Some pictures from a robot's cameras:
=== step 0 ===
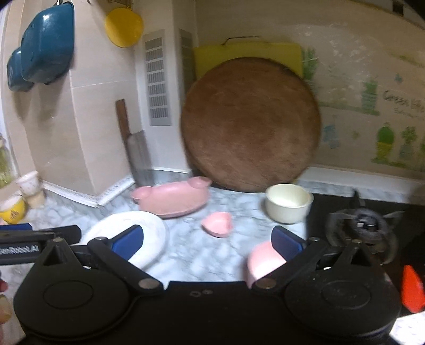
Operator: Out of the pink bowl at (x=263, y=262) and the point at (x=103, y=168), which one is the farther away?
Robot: The point at (x=103, y=168).
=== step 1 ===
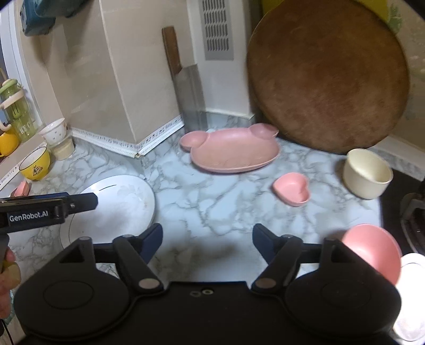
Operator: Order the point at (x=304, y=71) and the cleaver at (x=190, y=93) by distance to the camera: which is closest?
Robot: The point at (x=304, y=71).
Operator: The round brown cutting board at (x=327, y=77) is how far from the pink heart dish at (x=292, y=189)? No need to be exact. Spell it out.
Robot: Two hundred forty-two millimetres.
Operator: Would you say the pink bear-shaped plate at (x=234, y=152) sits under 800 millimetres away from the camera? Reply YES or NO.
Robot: YES.
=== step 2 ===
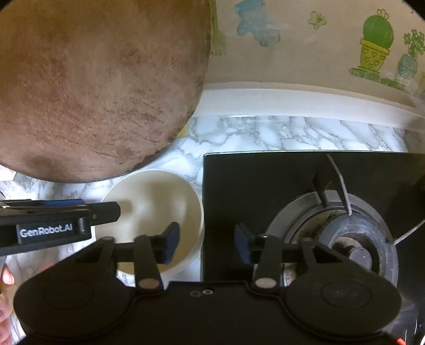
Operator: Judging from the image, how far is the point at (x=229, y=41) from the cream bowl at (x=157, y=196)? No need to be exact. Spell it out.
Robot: Two hundred twenty-three millimetres.
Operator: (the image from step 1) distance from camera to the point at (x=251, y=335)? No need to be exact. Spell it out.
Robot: Thirty-six millimetres.
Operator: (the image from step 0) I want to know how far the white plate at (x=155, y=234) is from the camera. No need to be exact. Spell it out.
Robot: Four hundred nineteen millimetres.
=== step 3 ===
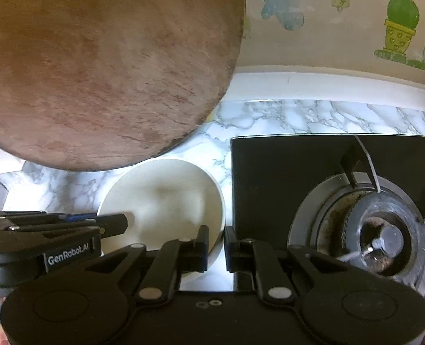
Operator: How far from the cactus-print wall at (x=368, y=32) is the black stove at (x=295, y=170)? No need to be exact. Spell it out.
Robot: Two hundred fifty-six millimetres.
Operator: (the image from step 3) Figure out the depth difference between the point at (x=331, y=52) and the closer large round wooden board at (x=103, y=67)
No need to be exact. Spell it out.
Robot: Ninety-eight millimetres.
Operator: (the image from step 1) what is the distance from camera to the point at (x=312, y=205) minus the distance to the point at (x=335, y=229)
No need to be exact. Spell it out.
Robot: Forty-three millimetres.
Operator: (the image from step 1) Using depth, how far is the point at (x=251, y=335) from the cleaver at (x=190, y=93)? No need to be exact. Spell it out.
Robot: Four hundred eighty-seven millimetres.
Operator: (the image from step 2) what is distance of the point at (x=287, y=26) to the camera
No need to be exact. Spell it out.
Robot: One hundred ninety-one millimetres.
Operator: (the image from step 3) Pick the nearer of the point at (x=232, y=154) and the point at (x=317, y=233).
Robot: The point at (x=317, y=233).
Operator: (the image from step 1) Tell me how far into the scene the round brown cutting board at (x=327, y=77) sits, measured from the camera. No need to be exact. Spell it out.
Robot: Three hundred six millimetres.
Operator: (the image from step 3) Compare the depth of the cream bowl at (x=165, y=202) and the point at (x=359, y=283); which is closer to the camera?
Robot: The point at (x=359, y=283).
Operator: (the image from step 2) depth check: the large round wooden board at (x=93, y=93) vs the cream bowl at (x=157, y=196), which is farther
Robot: The cream bowl.
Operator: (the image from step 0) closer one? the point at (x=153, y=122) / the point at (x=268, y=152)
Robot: The point at (x=268, y=152).
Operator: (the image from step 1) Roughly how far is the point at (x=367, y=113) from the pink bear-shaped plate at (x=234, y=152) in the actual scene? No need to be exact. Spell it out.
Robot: Three hundred twenty-eight millimetres.
